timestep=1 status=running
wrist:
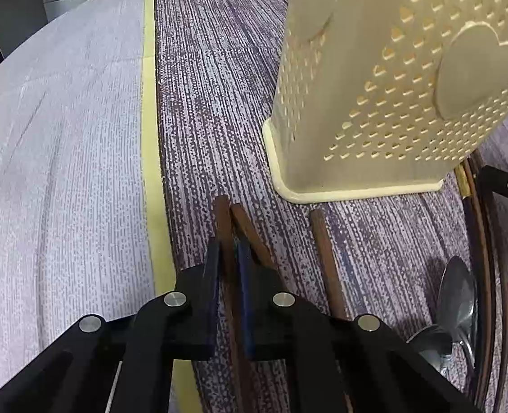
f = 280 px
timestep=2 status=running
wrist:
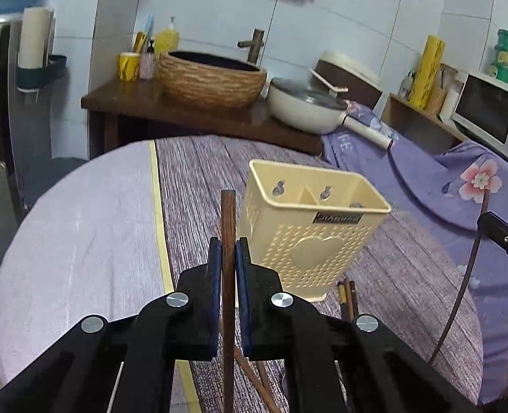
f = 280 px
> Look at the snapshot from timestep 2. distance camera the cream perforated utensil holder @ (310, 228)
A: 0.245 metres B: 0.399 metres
A
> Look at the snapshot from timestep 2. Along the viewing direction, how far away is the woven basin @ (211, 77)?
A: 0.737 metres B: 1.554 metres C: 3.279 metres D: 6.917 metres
A
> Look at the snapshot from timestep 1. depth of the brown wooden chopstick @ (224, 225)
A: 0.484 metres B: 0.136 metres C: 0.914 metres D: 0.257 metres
B
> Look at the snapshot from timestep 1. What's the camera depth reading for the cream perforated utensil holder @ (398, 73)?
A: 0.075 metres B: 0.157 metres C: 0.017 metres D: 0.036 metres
A
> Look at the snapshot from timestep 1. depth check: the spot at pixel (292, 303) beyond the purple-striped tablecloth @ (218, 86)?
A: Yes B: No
B
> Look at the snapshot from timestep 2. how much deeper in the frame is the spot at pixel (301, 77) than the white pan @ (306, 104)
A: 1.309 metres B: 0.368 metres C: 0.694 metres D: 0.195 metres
B
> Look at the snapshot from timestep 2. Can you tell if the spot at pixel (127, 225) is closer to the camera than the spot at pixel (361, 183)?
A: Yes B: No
B
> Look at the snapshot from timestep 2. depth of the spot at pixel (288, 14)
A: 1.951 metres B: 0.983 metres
B
